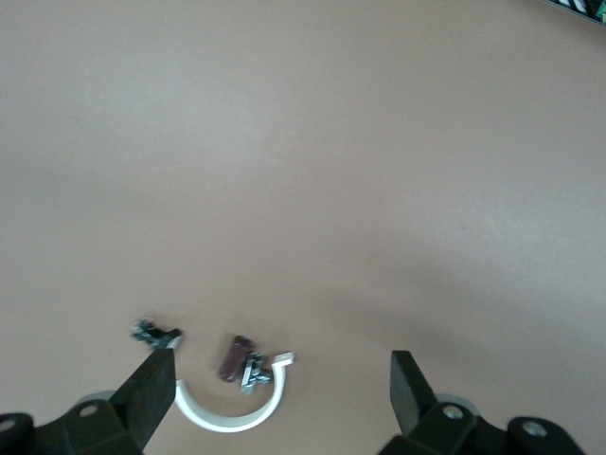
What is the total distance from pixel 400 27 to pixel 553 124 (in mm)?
246

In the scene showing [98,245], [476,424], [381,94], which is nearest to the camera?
[476,424]

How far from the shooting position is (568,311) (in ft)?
1.727

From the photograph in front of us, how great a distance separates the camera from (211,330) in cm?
54.1

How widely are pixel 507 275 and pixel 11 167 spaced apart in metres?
0.721

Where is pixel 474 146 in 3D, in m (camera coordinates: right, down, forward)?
(0.231, -0.116, 0.499)

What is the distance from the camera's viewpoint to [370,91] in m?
0.492

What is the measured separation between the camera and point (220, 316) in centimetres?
53.8

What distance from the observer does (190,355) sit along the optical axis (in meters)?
0.547

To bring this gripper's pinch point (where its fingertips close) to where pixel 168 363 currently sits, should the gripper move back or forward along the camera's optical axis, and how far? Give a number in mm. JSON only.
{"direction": "back", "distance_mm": 22}

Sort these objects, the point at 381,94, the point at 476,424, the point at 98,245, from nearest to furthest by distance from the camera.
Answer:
the point at 476,424 → the point at 381,94 → the point at 98,245

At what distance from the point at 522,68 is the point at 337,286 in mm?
385

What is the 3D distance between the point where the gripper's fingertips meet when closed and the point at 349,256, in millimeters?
366

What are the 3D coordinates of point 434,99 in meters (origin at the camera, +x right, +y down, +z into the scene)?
(0.173, -0.178, 0.492)

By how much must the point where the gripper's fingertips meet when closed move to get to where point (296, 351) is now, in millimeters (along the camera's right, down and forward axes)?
(-3, 115, 378)

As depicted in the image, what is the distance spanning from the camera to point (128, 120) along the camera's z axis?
1.651 feet

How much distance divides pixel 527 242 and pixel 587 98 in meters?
0.206

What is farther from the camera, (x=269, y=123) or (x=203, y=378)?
(x=203, y=378)

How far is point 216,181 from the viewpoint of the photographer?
1.681 feet

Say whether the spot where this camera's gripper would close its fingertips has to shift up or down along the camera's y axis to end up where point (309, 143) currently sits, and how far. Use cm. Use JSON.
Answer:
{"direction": "up", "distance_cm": 18.3}

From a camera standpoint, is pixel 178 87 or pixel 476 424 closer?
pixel 476 424

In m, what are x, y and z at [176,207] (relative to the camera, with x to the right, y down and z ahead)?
(-0.183, -0.035, 0.518)

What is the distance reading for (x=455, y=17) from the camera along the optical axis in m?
0.478

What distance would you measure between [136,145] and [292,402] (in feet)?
1.433

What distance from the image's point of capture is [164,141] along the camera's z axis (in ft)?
1.661

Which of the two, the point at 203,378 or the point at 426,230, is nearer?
the point at 426,230

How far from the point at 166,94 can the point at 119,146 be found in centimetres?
9.8
